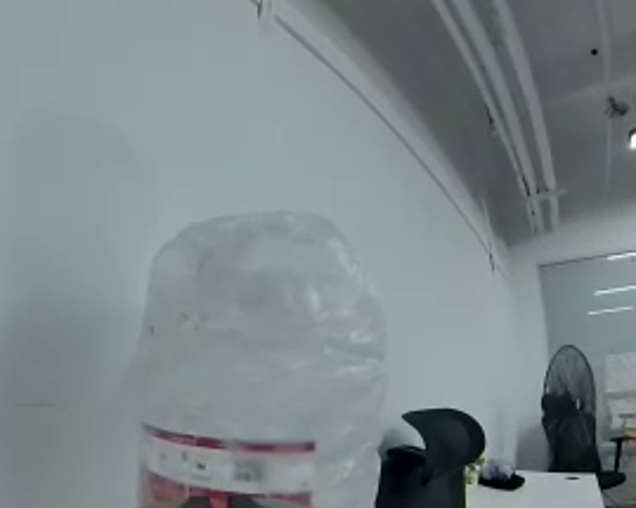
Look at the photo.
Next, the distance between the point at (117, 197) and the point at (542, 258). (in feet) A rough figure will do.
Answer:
I get 14 feet.
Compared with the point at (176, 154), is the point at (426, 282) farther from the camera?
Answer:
yes
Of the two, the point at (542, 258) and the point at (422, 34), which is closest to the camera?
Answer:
The point at (422, 34) is closer to the camera.
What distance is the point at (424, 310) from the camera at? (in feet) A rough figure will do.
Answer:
Its depth is about 4 feet.
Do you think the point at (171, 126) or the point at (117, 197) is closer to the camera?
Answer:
Should be the point at (117, 197).
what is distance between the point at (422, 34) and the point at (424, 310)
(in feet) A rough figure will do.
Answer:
Roughly 6 feet.
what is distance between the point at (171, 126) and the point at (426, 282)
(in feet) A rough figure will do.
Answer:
They're about 4 feet apart.
